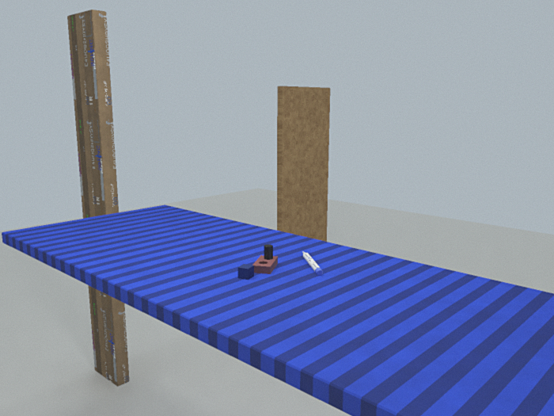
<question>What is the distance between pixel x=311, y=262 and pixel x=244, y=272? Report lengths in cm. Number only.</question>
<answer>15.0</answer>
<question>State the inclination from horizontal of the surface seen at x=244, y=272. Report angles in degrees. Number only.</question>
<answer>90</answer>
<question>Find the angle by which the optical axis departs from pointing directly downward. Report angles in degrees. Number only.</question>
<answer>78</answer>
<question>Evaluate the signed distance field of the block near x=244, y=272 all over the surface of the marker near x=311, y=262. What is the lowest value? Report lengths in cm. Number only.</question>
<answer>12.0</answer>
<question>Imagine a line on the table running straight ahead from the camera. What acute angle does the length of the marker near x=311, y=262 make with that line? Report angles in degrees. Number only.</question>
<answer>10</answer>
